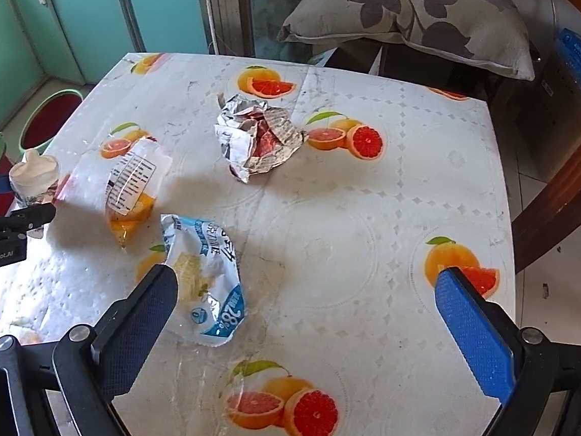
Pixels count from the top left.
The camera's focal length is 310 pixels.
Is the cushion located at (468,22) most distant from the left or right edge of the photo?
Options: right | left
Answer:
left
Say the cushion located at (468,22) is blown leftward. Does it drift toward the edge or the middle of the image?
Options: the edge | the middle
Answer:
the middle
